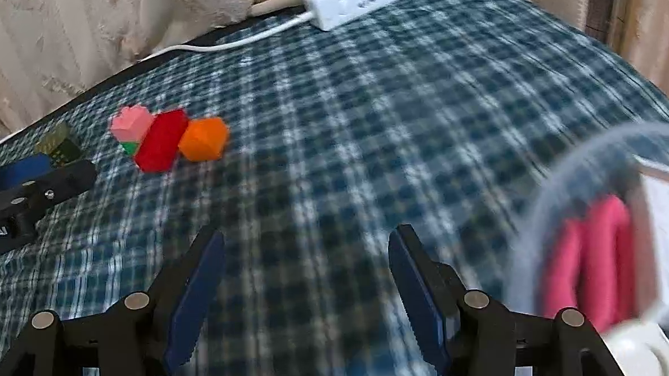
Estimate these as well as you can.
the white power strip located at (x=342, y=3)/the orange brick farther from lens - the white power strip
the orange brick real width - 41 mm
